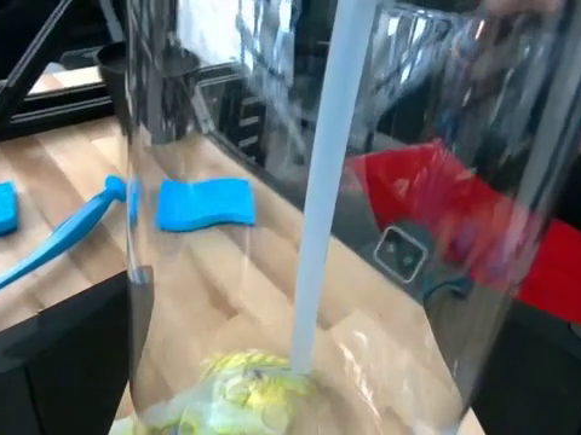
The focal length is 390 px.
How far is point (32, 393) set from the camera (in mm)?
55

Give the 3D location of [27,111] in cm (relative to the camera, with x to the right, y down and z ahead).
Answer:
(-34.4, -13.9, 48.4)

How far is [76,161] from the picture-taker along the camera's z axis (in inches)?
17.56

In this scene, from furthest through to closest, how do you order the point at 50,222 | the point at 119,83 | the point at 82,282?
the point at 119,83 > the point at 50,222 > the point at 82,282

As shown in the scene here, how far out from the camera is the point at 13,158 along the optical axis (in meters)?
0.430

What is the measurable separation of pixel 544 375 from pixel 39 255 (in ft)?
1.124

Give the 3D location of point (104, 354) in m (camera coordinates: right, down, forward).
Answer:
(-0.038, 0.028, 0.076)

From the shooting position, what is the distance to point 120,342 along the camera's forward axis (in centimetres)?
8.4

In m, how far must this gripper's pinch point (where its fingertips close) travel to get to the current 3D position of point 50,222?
0.344

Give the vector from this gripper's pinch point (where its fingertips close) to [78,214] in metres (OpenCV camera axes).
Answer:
(-0.197, -0.023, 0.235)

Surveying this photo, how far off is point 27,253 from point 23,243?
0.014 m

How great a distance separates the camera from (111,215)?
15.09 inches

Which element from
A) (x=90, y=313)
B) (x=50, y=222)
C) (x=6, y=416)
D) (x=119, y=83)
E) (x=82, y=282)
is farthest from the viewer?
(x=119, y=83)

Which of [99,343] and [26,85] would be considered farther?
[26,85]

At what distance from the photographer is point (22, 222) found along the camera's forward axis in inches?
13.98

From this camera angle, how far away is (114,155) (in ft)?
1.535

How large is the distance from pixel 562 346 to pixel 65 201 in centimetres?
42.8

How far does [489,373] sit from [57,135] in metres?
0.541

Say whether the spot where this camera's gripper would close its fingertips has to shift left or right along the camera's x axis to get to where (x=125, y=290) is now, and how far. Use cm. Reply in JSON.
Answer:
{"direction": "left", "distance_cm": 3.9}

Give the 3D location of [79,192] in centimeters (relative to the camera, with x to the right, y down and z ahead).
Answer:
(-22.7, -2.7, 40.4)

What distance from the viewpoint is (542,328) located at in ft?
0.244

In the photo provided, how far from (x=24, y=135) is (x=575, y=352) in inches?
22.42

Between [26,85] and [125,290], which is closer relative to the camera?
[125,290]

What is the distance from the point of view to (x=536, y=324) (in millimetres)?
76

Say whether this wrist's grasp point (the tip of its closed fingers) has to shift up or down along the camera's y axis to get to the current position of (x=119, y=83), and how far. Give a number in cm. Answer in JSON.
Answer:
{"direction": "up", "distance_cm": 17.7}

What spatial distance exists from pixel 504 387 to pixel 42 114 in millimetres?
572
